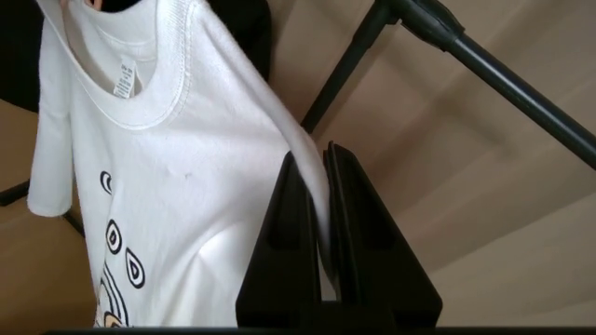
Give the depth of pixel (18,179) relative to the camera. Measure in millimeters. I'd estimate 1067 mm.
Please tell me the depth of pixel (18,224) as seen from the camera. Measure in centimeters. Roughly 102 cm.
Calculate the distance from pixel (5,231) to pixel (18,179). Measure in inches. My estimate is 8 in.
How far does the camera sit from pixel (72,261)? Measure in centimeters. Maybe 103 cm.
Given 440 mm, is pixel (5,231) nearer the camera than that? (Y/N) N.
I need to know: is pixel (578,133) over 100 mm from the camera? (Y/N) Y.
